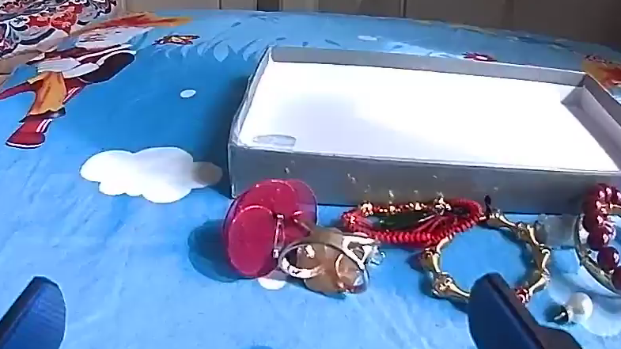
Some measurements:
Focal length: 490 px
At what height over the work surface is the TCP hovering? About 6.5 cm
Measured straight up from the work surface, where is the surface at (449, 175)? About 2.6 cm
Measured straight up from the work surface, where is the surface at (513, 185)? About 2.1 cm
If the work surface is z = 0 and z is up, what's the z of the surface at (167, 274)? About 0.0 cm
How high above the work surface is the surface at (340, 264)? About 1.7 cm
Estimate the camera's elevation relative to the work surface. About 16.0 cm
